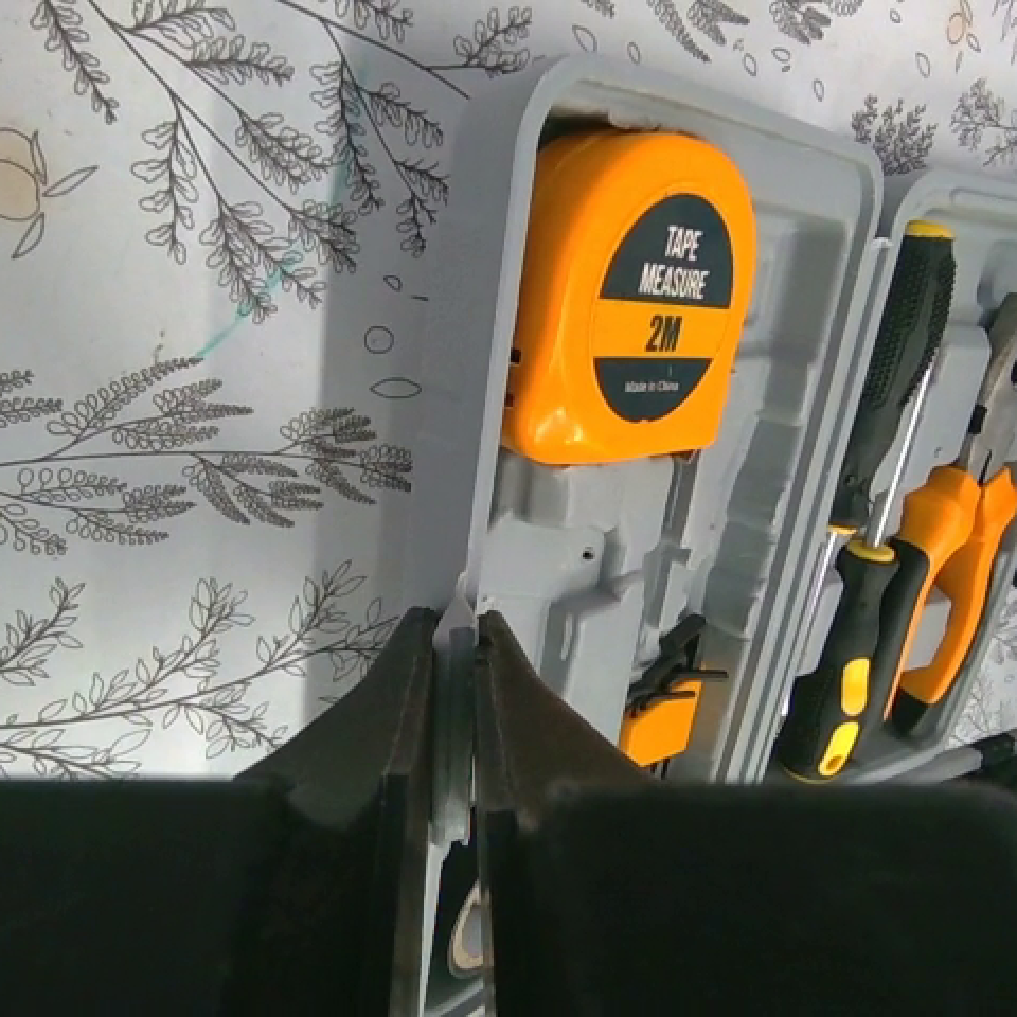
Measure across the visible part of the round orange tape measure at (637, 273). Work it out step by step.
True span ≈ 5.4 cm
Endpoints: (613, 461), (656, 133)
Span in pixels = √((656 − 613)² + (461 − 133)²) = 331 px
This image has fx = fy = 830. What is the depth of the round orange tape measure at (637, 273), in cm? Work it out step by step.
Depth = focal length × true span / span in pixels = 830 × 5.4 / 331 = 13.5 cm
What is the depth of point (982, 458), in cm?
25.6
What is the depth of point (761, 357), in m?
0.207
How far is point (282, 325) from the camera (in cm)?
15.7
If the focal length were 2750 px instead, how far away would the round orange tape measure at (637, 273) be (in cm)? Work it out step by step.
Depth = focal length × true span / span in pixels = 2750 × 5.4 / 331 = 44.9 cm
